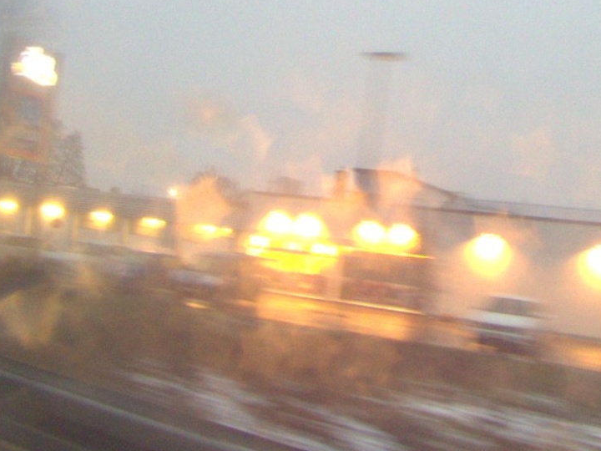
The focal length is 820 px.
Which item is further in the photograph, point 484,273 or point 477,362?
point 484,273

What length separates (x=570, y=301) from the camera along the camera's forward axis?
32622 mm

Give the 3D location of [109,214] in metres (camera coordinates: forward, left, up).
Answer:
(63.27, 13.80, 0.73)

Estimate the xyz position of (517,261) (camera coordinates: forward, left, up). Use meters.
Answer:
(33.91, -9.20, -1.47)

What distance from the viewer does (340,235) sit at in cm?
3858

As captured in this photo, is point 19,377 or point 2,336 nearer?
point 19,377

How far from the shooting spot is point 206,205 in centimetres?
5876

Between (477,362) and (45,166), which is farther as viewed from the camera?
(45,166)

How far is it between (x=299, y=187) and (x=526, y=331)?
24.0m

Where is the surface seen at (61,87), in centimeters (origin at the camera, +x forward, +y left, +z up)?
(3220, 869, 487)

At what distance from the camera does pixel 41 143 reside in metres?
31.9

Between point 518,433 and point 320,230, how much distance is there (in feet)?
81.9

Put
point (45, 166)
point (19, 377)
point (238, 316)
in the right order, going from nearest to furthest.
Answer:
point (19, 377)
point (238, 316)
point (45, 166)

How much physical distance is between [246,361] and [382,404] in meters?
4.00

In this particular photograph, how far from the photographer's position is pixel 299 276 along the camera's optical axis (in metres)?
39.6

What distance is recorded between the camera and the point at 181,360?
18.1 meters

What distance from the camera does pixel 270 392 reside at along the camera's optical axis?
1598 centimetres

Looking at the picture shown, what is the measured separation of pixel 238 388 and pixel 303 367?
2406 mm

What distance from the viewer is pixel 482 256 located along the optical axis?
34.7 meters

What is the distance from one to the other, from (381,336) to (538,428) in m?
8.75

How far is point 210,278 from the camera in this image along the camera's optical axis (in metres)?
27.6

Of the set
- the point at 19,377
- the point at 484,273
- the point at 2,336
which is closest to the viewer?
the point at 19,377

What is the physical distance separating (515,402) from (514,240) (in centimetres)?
1757
